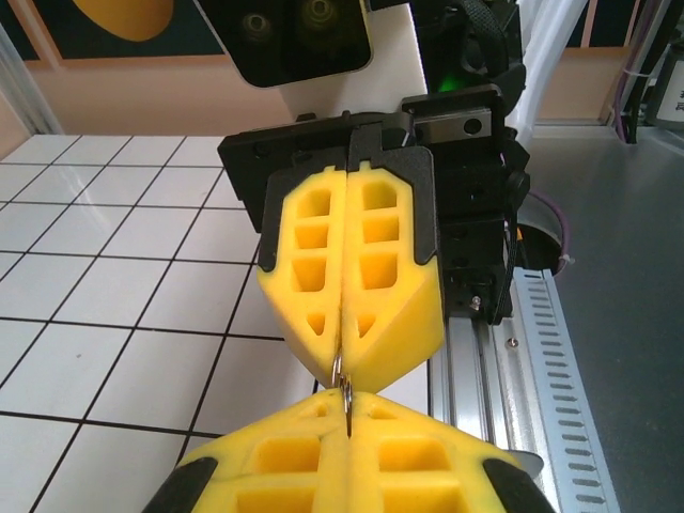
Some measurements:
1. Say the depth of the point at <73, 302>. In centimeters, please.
I'd estimate 46.7 centimeters.
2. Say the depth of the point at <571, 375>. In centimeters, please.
I'd estimate 36.9 centimeters.
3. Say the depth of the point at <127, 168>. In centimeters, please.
I'd estimate 66.1 centimeters.
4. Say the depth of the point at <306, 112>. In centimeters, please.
I'd estimate 16.0 centimeters.
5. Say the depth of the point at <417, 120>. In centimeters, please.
I'd estimate 15.0 centimeters.
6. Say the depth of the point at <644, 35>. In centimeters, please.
I'd estimate 56.9 centimeters.
